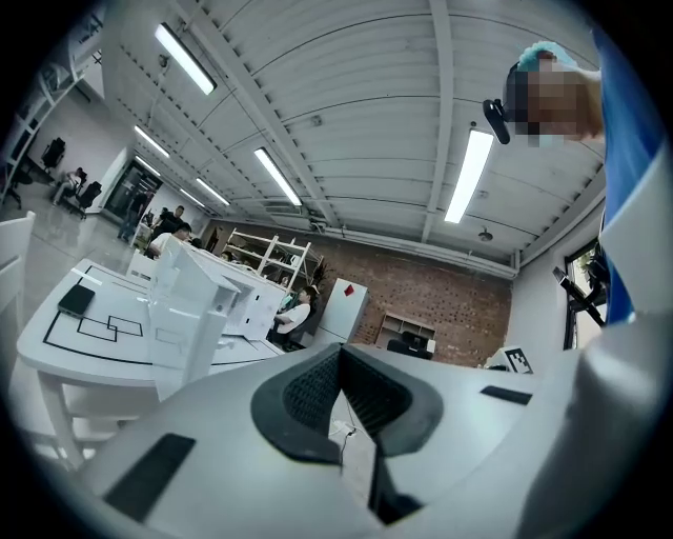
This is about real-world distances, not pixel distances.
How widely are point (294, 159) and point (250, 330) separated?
92.38 inches

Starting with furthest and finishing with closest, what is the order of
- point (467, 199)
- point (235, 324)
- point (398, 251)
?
1. point (398, 251)
2. point (467, 199)
3. point (235, 324)

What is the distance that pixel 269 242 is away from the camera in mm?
3358

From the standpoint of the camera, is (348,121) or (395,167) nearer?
(348,121)

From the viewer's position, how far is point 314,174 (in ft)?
7.79

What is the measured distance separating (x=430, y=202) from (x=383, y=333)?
215.5 cm

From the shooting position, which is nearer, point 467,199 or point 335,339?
point 467,199

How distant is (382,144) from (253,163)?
2.39 meters

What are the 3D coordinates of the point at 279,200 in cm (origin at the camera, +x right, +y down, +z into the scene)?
(-131.0, -154.7, 337.3)

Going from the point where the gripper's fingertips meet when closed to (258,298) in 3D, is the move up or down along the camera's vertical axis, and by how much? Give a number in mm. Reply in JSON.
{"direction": "down", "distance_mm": 69}

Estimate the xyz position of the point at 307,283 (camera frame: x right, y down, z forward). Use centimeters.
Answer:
(-58.4, 32.7, 318.9)

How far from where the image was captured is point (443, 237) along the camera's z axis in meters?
2.55

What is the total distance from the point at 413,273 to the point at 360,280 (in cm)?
102.4

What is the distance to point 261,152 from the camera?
173.9 cm

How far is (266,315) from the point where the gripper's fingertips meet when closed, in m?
0.59

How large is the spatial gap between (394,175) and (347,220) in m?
1.62

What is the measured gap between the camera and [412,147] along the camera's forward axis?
1.40 meters

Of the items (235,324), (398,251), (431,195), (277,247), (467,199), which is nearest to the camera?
(235,324)

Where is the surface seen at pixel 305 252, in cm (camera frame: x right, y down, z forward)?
(-56.8, -28.9, 288.7)

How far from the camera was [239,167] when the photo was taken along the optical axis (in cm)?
274.5

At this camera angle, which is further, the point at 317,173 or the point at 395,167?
the point at 317,173

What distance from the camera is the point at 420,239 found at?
285.9 centimetres

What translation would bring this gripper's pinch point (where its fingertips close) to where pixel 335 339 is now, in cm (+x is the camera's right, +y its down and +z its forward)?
(-1.1, 101.3, 212.2)

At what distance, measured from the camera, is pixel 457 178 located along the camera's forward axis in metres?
1.18

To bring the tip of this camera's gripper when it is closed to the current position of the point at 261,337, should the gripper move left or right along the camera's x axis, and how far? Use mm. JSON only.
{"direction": "left", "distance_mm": 325}

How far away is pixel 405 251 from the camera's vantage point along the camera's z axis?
2.77 meters

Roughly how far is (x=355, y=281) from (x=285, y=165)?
2472mm
